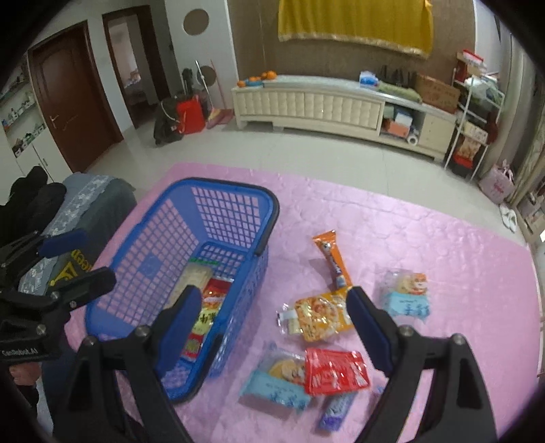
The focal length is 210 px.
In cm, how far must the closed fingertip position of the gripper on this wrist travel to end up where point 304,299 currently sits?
15.9

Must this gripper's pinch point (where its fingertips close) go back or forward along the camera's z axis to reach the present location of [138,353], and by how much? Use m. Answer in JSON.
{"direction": "back", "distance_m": 0.075}

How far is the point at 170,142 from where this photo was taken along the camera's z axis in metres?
1.592

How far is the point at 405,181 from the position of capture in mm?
1043

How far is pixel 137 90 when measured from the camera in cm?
262.9

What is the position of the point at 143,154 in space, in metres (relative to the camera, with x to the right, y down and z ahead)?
(-1.197, -0.715, 1.557)

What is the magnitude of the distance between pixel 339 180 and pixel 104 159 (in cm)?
243.4

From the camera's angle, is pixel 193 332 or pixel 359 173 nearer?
pixel 193 332

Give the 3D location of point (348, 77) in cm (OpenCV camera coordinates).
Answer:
(58.8, -119.7, 121.7)

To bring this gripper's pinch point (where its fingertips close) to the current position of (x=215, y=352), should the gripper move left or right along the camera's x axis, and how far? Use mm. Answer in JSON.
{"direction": "left", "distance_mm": 48}

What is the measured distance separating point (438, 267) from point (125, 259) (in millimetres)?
498

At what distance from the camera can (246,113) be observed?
143.6 cm

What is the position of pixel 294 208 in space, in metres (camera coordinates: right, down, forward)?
(0.040, -0.044, 0.399)

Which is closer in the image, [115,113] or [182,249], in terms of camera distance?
[182,249]

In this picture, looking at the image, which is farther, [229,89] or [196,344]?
[229,89]

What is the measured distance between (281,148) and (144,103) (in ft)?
10.909

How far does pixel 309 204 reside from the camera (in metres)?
0.401

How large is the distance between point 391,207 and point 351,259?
160mm

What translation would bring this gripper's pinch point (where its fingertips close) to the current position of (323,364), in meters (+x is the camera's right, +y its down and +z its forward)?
(0.057, 0.118, 0.073)

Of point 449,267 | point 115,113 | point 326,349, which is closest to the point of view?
point 326,349

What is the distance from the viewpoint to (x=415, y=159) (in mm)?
1174

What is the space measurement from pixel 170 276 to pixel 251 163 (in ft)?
3.485

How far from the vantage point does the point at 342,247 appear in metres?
0.336

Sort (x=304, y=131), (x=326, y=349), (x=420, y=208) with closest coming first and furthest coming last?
(x=326, y=349), (x=420, y=208), (x=304, y=131)

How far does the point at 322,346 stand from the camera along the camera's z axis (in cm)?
24.4

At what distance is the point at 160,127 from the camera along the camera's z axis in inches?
57.04

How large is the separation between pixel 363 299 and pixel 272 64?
6.151 ft
